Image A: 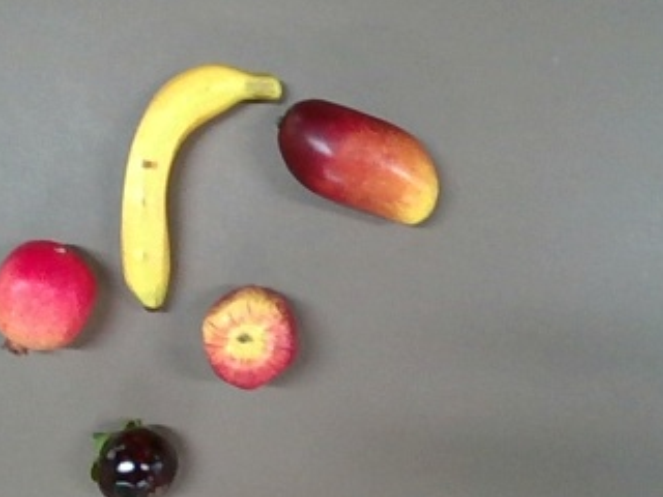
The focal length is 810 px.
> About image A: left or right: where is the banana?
Left
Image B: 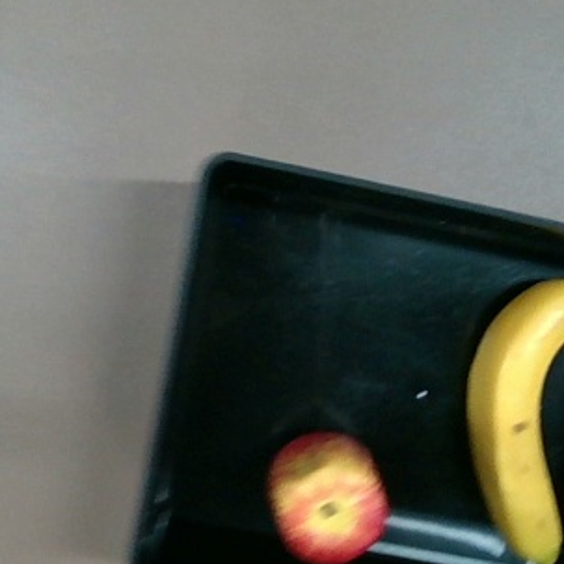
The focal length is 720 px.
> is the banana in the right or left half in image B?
Right
